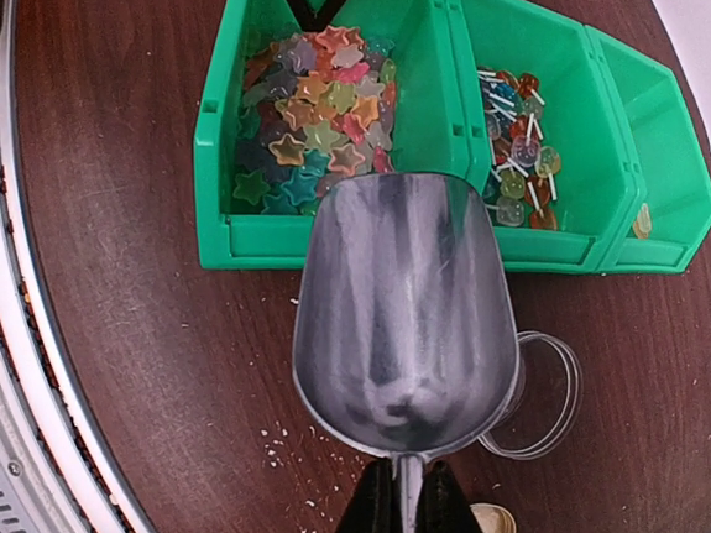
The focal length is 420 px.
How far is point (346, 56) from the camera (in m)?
0.251
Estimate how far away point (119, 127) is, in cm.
22.1
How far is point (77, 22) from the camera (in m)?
0.208
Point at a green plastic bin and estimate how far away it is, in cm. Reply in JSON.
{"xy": [238, 238], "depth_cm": 18.3}
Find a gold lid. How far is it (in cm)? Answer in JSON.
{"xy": [496, 521], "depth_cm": 29.6}
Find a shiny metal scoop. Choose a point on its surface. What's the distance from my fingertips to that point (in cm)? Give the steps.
Where the fingertips would meet: at (408, 477), depth ≈ 9.2 cm
Shiny metal scoop: at (404, 339), depth ≈ 9.5 cm
Forward = object depth - fingertip depth = 9.5 - 9.2 = 0.3 cm
Right of the fingertips ≈ -0.1 cm
Down from the fingertips ≈ -3.5 cm
Total distance = sqrt(forward^2 + right^2 + down^2) = sqrt(0.3^2 + (-0.1)^2 + (-3.5)^2) = 3.5 cm
